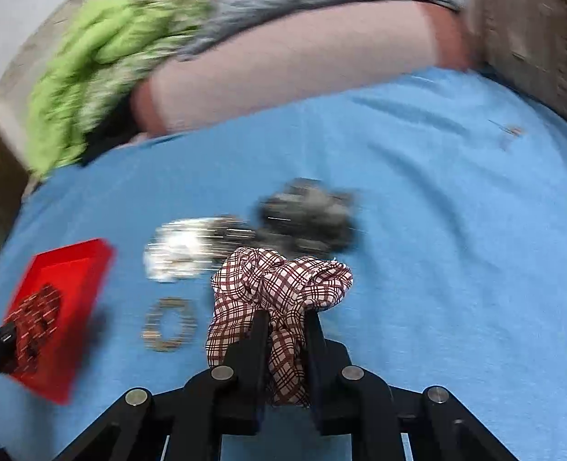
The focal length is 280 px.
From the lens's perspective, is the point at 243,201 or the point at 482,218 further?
the point at 243,201

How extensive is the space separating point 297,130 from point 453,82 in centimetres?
34.4

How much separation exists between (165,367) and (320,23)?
624 millimetres

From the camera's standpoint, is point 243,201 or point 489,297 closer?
point 489,297

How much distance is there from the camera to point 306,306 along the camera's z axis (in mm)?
114

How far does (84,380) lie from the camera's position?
22.2cm

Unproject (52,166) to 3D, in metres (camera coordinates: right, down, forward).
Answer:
(-0.698, -0.206, 0.622)

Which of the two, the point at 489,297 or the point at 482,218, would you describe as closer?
the point at 489,297

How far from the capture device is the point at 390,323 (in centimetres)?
19.6

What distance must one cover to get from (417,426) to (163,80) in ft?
2.289

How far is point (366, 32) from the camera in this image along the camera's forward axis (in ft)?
1.458

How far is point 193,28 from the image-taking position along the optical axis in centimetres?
46.9

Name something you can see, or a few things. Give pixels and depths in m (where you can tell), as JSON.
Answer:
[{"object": "red-and-white plaid scrunchie", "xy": [283, 282], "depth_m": 0.118}, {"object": "red tray", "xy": [77, 268], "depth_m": 0.353}, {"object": "red scrunchie", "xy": [36, 314]}]

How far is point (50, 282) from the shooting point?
356 millimetres

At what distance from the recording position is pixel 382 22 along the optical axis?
16.98 inches

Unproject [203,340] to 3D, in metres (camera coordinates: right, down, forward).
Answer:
(-0.072, 0.098, 0.230)

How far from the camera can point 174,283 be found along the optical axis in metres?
0.286

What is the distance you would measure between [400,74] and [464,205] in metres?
0.390
